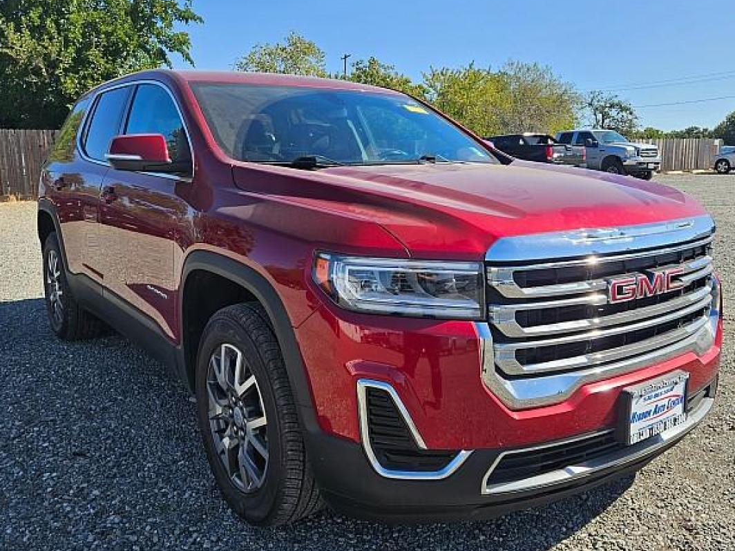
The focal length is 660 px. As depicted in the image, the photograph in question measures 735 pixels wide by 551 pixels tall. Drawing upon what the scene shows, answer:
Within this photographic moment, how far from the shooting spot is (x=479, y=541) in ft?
8.22

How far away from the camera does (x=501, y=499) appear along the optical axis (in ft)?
6.68

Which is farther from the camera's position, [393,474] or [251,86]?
[251,86]

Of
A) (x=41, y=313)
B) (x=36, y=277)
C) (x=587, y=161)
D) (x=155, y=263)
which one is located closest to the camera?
(x=155, y=263)

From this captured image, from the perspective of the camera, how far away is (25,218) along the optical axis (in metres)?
14.2

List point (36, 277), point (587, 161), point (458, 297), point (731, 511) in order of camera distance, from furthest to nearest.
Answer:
point (587, 161)
point (36, 277)
point (731, 511)
point (458, 297)

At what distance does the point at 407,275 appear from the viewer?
1997mm

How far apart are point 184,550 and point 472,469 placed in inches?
47.1

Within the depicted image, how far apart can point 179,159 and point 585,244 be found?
1.93 metres

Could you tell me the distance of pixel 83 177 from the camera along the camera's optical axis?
14.4ft

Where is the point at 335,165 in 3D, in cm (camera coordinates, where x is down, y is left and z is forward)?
(-50, 15, 301)

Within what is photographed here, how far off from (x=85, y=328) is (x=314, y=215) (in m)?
3.41

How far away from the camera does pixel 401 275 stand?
6.57 feet

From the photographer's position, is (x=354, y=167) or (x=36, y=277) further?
(x=36, y=277)

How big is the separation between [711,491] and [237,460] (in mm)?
2021

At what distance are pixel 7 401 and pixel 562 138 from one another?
82.8ft

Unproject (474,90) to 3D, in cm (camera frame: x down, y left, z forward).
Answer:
(-1315, -762, 4633)

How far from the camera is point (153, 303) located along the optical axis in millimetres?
3376

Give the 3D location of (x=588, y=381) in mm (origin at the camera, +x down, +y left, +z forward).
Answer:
(340, -710, 2088)

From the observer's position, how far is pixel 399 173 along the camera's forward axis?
9.14 feet

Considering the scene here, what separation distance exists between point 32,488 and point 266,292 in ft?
5.12

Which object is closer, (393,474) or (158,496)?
(393,474)

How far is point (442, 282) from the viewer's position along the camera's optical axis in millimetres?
1980
